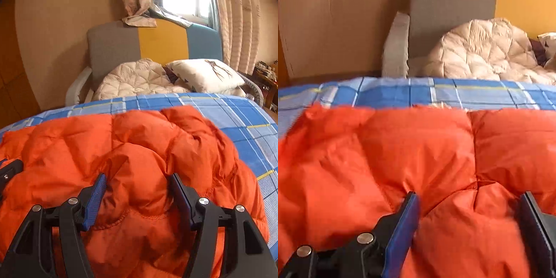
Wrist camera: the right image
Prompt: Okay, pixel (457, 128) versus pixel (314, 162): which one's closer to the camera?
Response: pixel (314, 162)

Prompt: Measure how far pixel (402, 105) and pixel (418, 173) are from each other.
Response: about 21.7 cm

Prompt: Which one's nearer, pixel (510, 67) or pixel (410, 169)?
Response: pixel (410, 169)

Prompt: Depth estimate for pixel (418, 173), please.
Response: about 12.9 cm

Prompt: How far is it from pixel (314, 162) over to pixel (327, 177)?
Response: about 1.6 cm

